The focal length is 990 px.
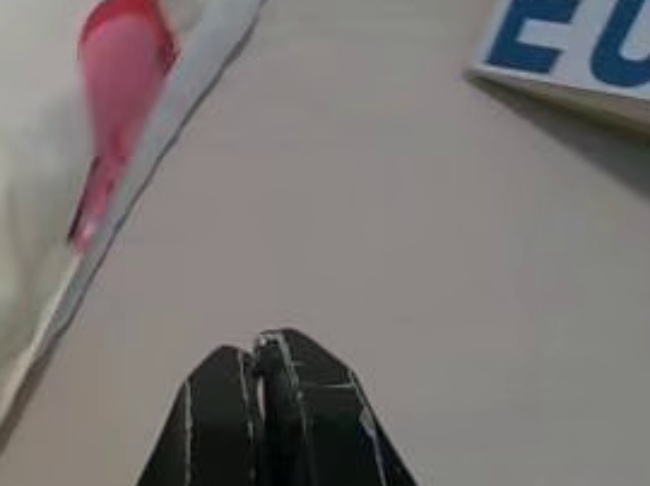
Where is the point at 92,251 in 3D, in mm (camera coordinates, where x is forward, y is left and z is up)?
(243, 58, -2)

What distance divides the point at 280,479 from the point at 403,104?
0.228 metres

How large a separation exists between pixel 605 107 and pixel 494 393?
8.6 centimetres

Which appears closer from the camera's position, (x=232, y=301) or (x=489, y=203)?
(x=232, y=301)

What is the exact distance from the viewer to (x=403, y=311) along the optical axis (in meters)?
0.260

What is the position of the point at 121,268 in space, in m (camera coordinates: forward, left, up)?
(0.251, 0.052, -0.007)

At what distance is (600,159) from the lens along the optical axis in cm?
29.8

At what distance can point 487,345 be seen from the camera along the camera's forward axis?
0.848ft

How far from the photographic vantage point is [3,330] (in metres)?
0.206

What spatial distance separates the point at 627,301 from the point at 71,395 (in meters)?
0.147

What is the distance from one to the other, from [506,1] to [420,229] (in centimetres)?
8.0

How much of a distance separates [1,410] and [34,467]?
0.065 ft

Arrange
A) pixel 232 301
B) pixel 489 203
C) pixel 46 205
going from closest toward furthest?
pixel 46 205 < pixel 232 301 < pixel 489 203

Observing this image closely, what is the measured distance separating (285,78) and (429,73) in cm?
4.4

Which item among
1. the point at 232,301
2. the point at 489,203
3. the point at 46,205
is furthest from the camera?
the point at 489,203

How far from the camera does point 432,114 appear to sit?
0.300 metres

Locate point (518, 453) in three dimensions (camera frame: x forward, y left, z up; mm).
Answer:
(244, -46, -51)

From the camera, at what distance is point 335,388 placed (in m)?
0.086

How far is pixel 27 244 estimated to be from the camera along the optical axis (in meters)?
0.214

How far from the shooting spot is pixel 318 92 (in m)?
0.299

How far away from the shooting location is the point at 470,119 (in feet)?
0.984
